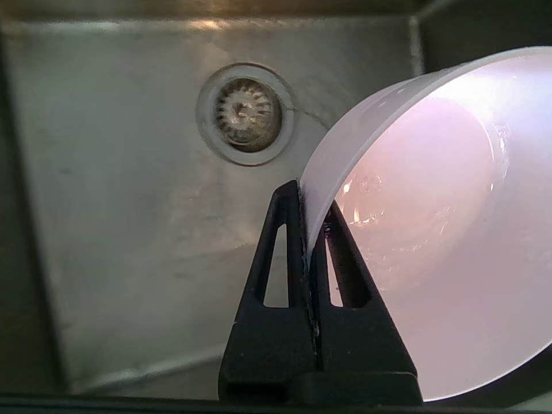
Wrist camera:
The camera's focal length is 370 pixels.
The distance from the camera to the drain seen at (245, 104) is 17 inches.
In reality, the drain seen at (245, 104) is 4 inches wide.
